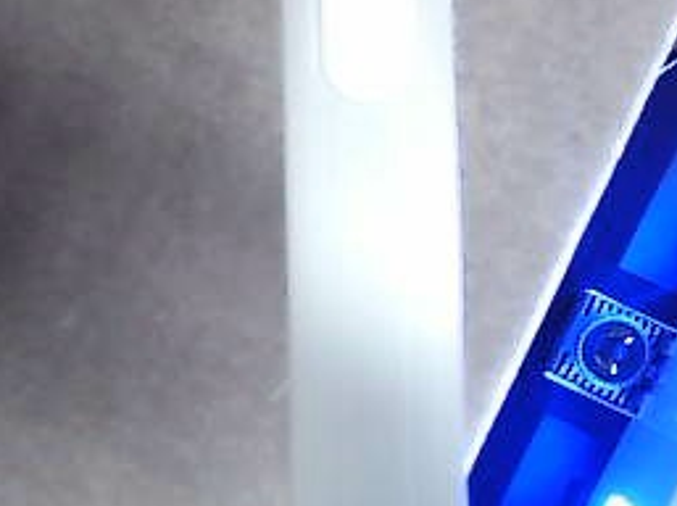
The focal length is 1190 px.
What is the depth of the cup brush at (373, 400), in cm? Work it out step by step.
Real size ≈ 1.7 cm
Edges: (291, 401), (462, 399)
Size in pixels = √((462 - 291)² + (401 - 399)²) = 171 px
Depth = focal length × real size / size in pixels = 1190 × 1.7 / 171 = 11.8 cm
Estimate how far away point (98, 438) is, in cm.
25.4
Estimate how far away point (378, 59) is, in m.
0.12
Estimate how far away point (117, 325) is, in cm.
25.2
